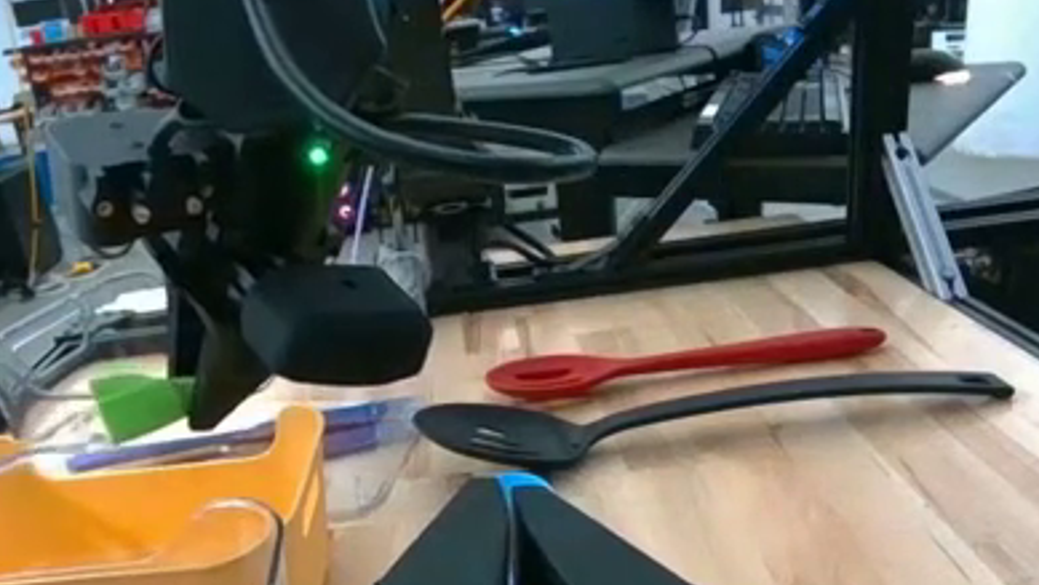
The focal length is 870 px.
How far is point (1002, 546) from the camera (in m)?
0.374
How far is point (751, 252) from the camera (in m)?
0.720
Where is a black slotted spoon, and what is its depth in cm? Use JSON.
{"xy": [492, 434], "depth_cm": 50.7}
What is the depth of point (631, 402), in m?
0.550
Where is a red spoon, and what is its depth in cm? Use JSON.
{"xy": [554, 375], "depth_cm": 57.7}
